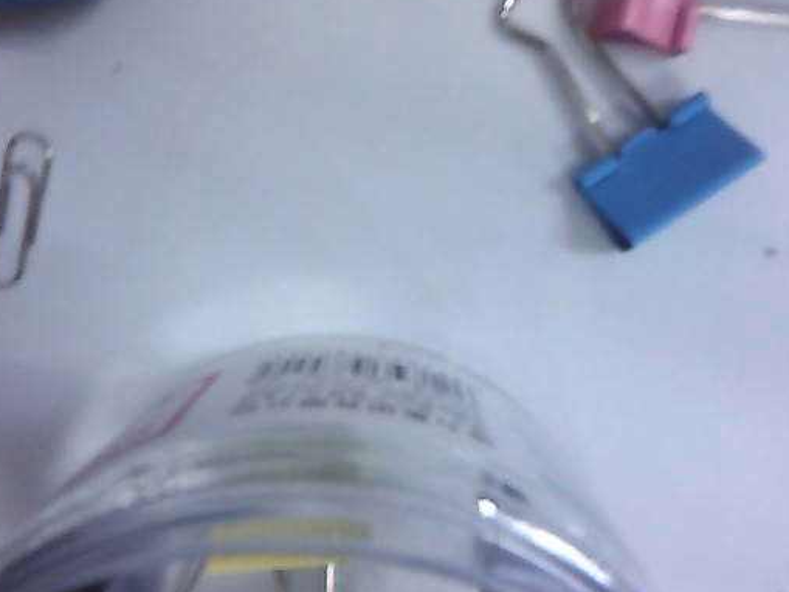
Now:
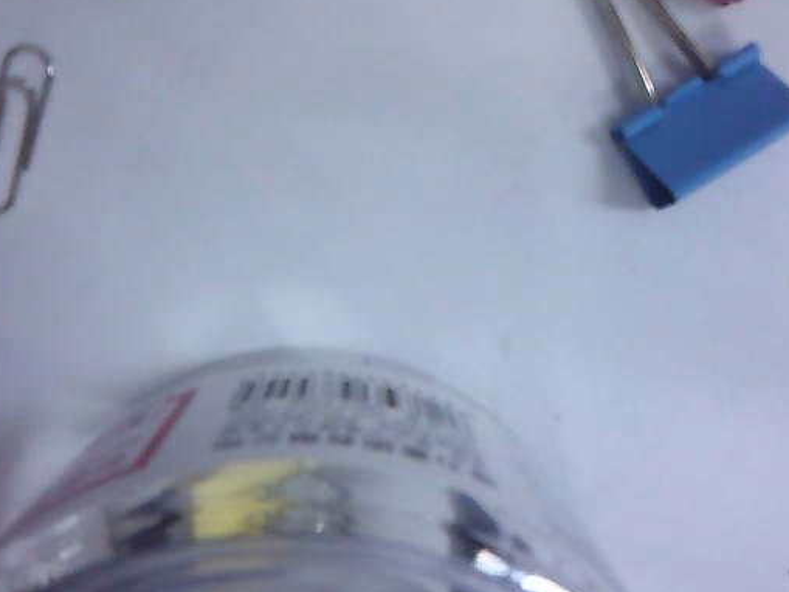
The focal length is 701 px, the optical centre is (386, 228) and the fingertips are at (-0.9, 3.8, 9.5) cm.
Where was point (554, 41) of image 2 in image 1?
[511, 100]
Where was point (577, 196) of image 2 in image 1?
[545, 240]
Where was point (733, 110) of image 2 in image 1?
[686, 156]
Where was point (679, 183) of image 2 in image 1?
[638, 229]
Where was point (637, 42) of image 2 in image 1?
[590, 97]
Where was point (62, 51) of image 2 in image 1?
[59, 133]
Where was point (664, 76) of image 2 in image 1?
[618, 128]
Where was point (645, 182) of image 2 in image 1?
[607, 228]
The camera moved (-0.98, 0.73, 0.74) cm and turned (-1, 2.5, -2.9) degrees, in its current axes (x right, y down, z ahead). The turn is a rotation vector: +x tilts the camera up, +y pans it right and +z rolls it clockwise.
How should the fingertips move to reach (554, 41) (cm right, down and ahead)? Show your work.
Same point in image 1: (511, 100)
Lens distortion: small
Corrected for the turn = (511, 100) rotated by (1, -2.5, 2.9) degrees = (487, 94)
Shift in x = 487 − 554 = -67 px
Pixels from centre = 487 − 386 = 101 px
Depth = (focal length × move right − pixels from centre × move ahead) ÷ shift = (701 × (-0.98) − 101 × 0.74) ÷ (-67) = (-686.98 − 74.74) ÷ (-67) = -761.72 ÷ (-67) = 11.4 cm
Right of the camera = (x − centre x) × depth ÷ focal length = (554 − 386) × 11.4 ÷ 701 = 2.7 cm
Down from the camera = (y − centre y) × depth ÷ focal length = (41 − 228) × 11.4 ÷ 701 = -3.0 cm
From the fingertips = (right, down, depth) − fingertips = (2.7, -3.0, 11.4) − (-0.9, 3.8, 9.5) = (3.6, -6.8, 1.9) cm
Between the fingers? no
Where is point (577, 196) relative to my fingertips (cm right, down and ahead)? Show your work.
Same point in image 1: (545, 240)
Lens distortion: small
Corrected for the turn = (545, 240) rotated by (1, -2.5, 2.9) degrees = (513, 235)
Shift in x = 513 − 577 = -64 px
Pixels from centre = 513 − 386 = 127 px
Depth = (focal length × move right − pixels from centre × move ahead) ÷ shift = (701 × (-0.98) − 127 × 0.74) ÷ (-64) = (-686.98 − 93.98) ÷ (-64) = -780.96 ÷ (-64) = 12.2 cm
Right of the camera = (x − centre x) × depth ÷ focal length = (577 − 386) × 12.2 ÷ 701 = 3.3 cm
Down from the camera = (y − centre y) × depth ÷ focal length = (196 − 228) × 12.2 ÷ 701 = -0.6 cm
From the fingertips = (right, down, depth) − fingertips = (3.3, -0.6, 12.2) − (-0.9, 3.8, 9.5) = (4.2, -4.4, 2.7) cm
Between the fingers? no
